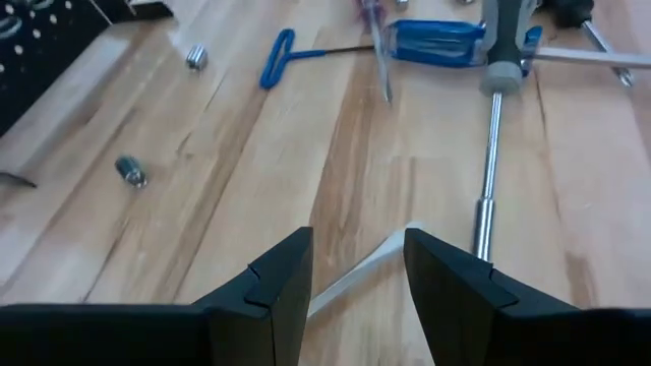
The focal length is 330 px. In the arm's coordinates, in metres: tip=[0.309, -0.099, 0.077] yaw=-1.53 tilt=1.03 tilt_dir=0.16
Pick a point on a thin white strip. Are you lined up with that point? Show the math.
Thin white strip: at (366, 266)
Going straight down, the gripper lands at: (379, 311)
Offset right in the image: about -0.004 m
Offset up in the image: about 0.023 m
Image right, in the arm's axes = (cos(yaw), sin(yaw)) = (cos(-1.53), sin(-1.53)) = (0.041, -0.999)
Image up, in the arm's axes = (-sin(yaw), cos(yaw)) = (0.999, 0.041)
Move = offset right * image right + offset up * image up = -0.004 * (0.041, -0.999) + 0.023 * (0.999, 0.041) = (0.023, 0.005) m
New position = tip + move = (0.309, -0.099) + (0.023, 0.005) = (0.332, -0.094) m
Distance to move = sqrt(0.023^2 + 0.005^2) = 0.024 m
Lined up (within 0.02 m)? 0.024 >= 0.02, so no
